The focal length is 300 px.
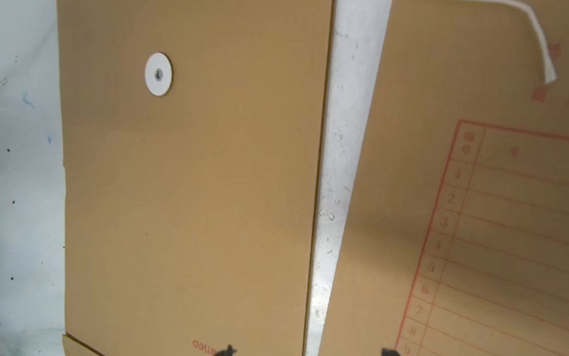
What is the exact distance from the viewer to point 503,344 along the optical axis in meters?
0.12

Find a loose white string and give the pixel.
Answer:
(491,0)

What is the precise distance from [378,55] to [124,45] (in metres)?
0.19

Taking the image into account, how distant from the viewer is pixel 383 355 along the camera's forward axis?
0.09 m

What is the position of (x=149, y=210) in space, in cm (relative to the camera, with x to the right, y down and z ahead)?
(-9.8, 2.3, 22.5)

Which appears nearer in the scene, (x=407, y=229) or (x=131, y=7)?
(x=407, y=229)

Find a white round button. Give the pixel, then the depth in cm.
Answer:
[159,74], 21.5 cm

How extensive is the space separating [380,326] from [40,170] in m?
0.33

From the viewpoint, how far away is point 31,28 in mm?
297

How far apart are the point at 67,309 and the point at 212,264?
19.3cm

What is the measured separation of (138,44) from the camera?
0.731 ft

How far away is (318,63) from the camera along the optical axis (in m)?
0.15

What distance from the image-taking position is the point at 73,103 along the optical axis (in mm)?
268

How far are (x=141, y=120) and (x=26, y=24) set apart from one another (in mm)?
181

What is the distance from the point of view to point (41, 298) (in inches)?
12.45

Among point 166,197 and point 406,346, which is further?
point 166,197

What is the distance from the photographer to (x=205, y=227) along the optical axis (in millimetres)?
198

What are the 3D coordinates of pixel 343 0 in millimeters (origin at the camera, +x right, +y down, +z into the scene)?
(30, -80, 148)

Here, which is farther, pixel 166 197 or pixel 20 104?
pixel 20 104
